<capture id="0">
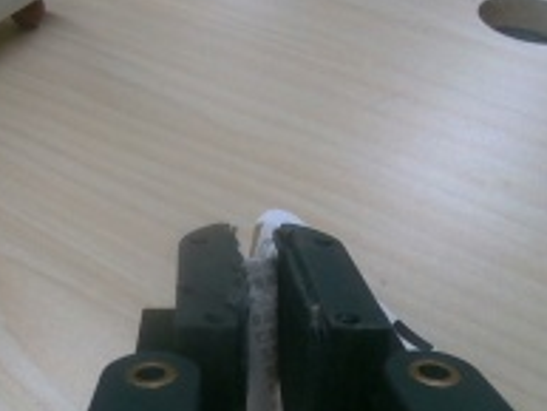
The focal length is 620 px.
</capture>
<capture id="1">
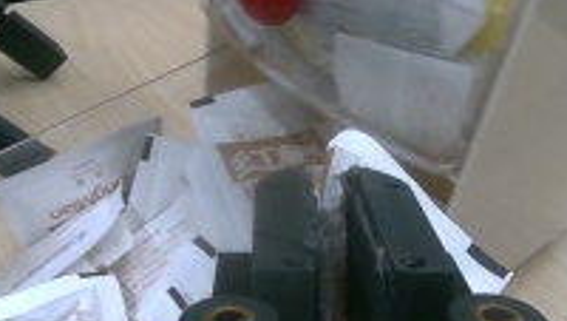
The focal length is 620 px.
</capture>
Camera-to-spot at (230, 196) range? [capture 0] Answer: 214mm
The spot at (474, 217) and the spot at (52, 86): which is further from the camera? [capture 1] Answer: The spot at (52, 86)
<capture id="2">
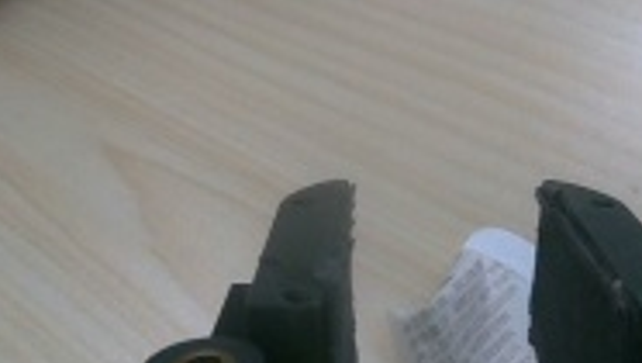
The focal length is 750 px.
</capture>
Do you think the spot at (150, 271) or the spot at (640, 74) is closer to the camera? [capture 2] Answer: The spot at (150, 271)
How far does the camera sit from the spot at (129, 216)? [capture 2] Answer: 179mm
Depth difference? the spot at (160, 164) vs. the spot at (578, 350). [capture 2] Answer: 107mm
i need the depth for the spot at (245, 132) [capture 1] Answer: 240mm
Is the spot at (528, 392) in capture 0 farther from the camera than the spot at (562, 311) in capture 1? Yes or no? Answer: No
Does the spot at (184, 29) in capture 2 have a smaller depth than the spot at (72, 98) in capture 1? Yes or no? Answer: Yes
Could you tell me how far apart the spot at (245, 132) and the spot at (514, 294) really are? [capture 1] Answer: 144mm
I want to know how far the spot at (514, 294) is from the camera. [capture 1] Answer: 279mm
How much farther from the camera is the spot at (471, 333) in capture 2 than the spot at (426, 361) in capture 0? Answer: 43mm
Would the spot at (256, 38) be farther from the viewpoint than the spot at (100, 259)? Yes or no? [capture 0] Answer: Yes
